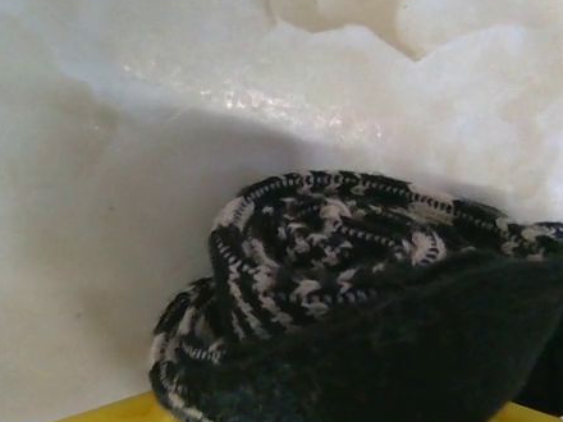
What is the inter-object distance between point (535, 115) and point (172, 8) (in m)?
0.096

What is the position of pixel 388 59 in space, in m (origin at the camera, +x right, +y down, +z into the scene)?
(0.023, -0.032, 0.108)

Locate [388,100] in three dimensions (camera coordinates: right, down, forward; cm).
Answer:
(2.4, -2.4, 11.1)

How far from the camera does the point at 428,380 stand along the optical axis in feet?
0.204

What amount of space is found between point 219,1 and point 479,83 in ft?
0.215

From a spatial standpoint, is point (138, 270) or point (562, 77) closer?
point (138, 270)

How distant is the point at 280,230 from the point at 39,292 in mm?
46

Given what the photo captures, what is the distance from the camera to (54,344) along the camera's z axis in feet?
0.319

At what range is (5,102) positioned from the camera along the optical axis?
8.3 centimetres

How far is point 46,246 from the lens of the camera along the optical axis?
0.091 meters

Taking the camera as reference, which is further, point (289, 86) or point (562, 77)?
point (562, 77)

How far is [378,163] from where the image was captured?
0.115 m

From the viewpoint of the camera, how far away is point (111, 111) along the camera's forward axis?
8.9cm

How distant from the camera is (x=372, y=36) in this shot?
105 millimetres

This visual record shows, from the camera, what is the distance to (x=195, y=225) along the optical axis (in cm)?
10.1

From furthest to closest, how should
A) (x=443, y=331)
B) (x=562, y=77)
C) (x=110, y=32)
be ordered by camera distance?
(x=562, y=77), (x=110, y=32), (x=443, y=331)

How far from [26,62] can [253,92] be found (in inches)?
1.51

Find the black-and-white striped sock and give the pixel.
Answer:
[388, 290]
